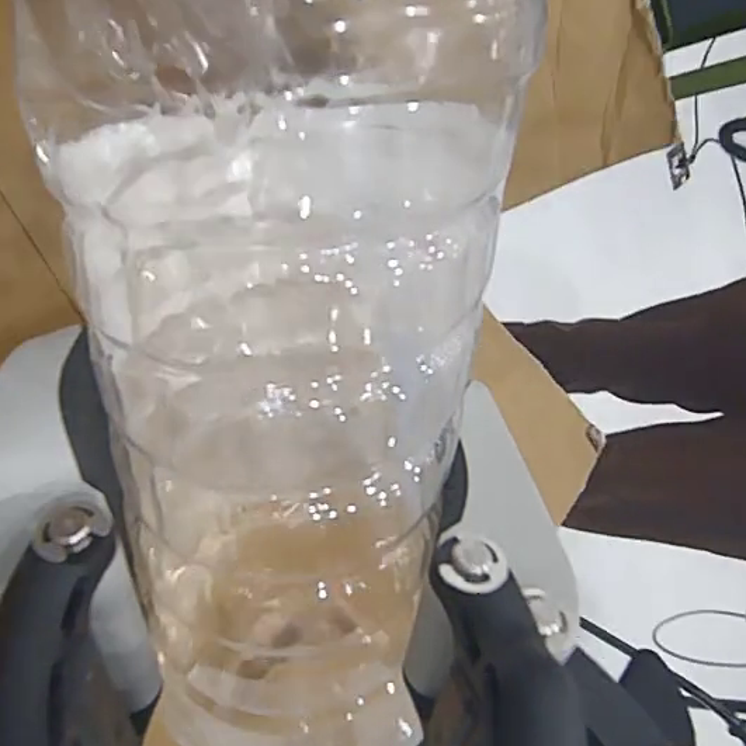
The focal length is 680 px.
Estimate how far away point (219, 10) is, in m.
0.071
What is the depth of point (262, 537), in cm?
10.4
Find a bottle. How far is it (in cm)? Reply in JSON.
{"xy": [281, 37], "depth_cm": 7.1}
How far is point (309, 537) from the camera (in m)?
0.104
